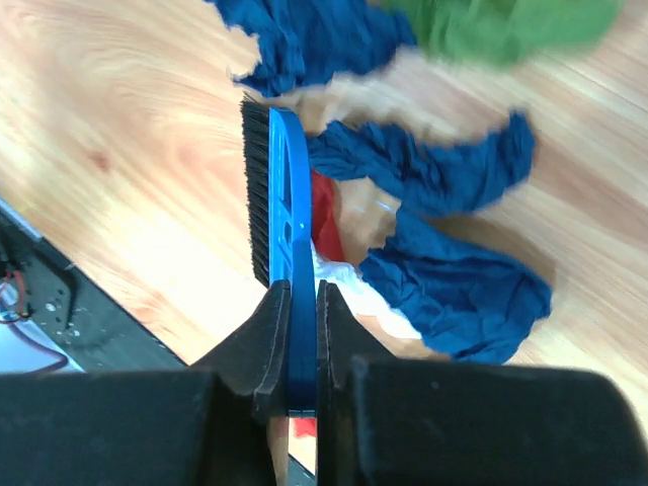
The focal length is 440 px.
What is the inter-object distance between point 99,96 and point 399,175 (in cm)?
19.4

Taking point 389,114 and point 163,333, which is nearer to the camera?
point 389,114

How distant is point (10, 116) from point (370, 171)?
284 mm

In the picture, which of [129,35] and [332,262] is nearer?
[332,262]

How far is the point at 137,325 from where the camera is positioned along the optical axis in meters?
0.34

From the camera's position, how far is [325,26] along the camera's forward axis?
176mm

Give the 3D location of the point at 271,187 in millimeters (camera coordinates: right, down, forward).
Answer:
(-23, -25, 194)

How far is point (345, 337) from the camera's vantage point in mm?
94

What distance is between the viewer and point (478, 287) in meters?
0.18

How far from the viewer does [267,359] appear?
0.268 ft

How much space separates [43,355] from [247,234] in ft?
1.10

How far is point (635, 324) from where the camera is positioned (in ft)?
0.58

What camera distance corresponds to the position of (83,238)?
32.8cm

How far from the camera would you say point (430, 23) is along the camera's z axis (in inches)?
6.47

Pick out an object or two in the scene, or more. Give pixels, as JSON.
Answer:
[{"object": "blue hand brush", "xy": [277, 192]}]

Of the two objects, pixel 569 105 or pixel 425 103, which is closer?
pixel 569 105

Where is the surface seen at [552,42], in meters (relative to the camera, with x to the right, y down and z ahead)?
(0.078, -0.069, 0.151)

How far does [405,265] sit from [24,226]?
0.34 metres
